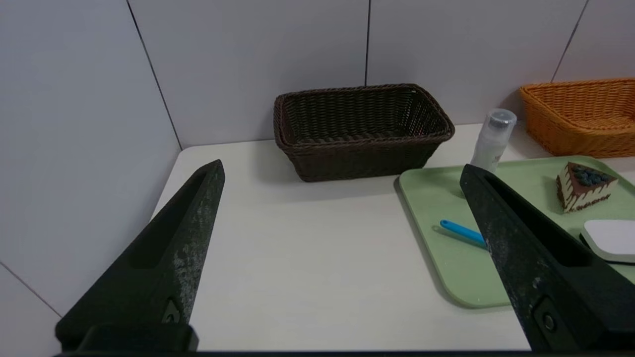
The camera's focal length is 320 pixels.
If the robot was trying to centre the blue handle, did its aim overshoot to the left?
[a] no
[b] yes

[b]

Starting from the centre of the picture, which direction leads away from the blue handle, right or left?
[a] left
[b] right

[a]

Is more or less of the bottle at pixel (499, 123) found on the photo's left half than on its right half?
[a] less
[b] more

[a]

